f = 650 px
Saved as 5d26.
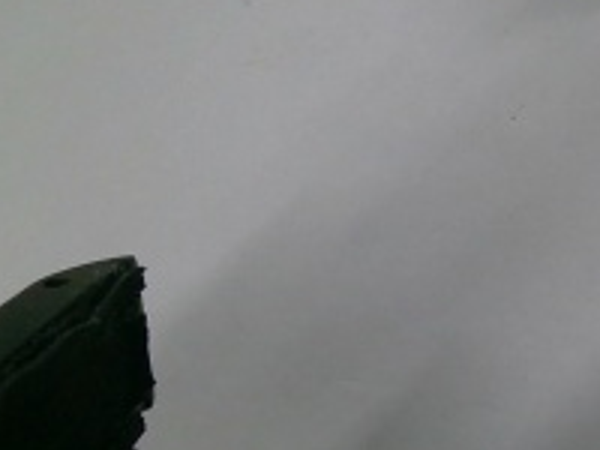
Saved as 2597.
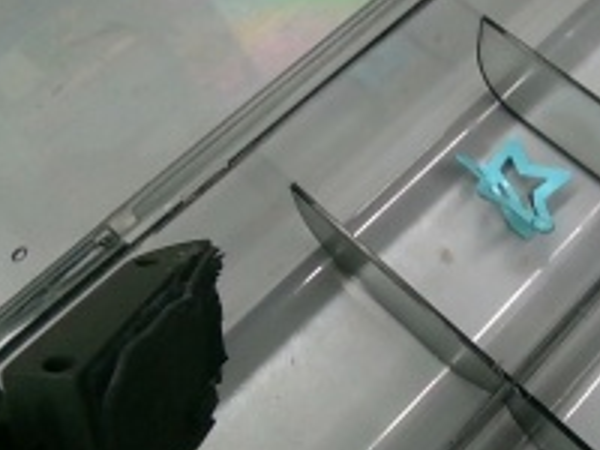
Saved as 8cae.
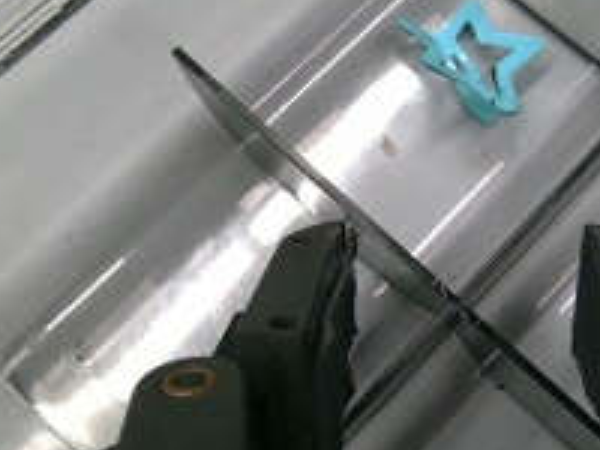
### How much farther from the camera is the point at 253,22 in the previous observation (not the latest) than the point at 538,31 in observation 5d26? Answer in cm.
3.8

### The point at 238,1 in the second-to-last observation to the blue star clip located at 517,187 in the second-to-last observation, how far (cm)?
9.6

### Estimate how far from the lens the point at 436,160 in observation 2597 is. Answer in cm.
16.1

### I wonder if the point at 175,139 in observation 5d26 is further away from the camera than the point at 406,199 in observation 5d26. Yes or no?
Yes

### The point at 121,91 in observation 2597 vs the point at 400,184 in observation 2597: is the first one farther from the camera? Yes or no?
Yes

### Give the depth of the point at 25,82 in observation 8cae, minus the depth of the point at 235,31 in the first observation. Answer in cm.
-3.7

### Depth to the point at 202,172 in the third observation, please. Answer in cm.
12.9

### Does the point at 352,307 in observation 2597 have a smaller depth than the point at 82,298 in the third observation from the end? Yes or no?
No

